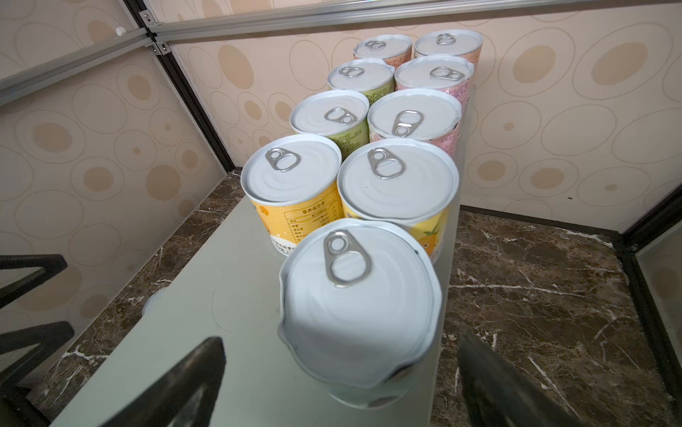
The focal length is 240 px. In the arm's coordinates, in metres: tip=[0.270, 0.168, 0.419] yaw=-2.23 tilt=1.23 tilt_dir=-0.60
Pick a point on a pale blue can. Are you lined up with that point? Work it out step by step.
Pale blue can: at (360, 307)
Spot straight below the gripper: (338, 349)
Gap right in the picture ≈ 0.010 m
Gap up in the picture ≈ 0.015 m
Picture right, in the arm's axes = (cos(yaw), sin(yaw)) = (cos(-2.23), sin(-2.23)) = (-0.612, -0.790)
Picture up, in the arm's axes = (-sin(yaw), cos(yaw)) = (0.790, -0.612)
Move = gap right × picture right + gap up × picture up = 0.010 × (-0.612, -0.790) + 0.015 × (0.790, -0.612) = (0.006, -0.017) m
Target = tip + move = (0.270, 0.168) + (0.006, -0.017) = (0.276, 0.151) m
Distance to move = √(0.006² + (-0.017)²) = 0.018 m
Lined up (within 0.02 m)? 0.018 < 0.02, so yes
